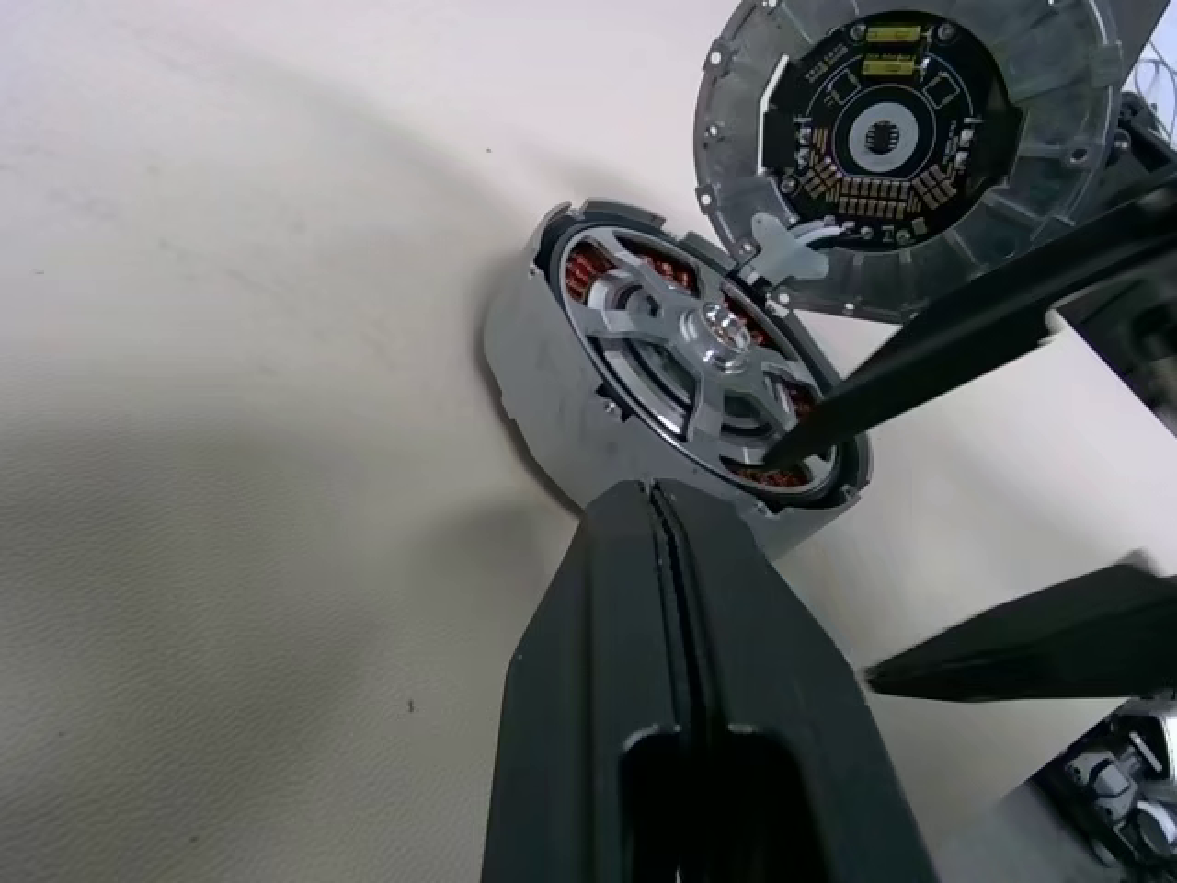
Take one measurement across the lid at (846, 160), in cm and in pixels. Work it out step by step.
True size ≈ 8.2 cm
Edge pixels: (696, 160), (1104, 160)
Size in the image = 1104 - 696 = 408 px
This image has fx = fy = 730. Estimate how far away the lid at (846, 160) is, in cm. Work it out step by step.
Depth = focal length · true size / size in the image = 730 · 8.2 / 408 = 14.7 cm
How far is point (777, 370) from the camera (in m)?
0.176
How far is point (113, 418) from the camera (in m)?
0.109
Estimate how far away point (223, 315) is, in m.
0.133
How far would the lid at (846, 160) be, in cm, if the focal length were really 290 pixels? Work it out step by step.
Depth = focal length · true size / size in the image = 290 · 8.2 / 408 = 5.8 cm
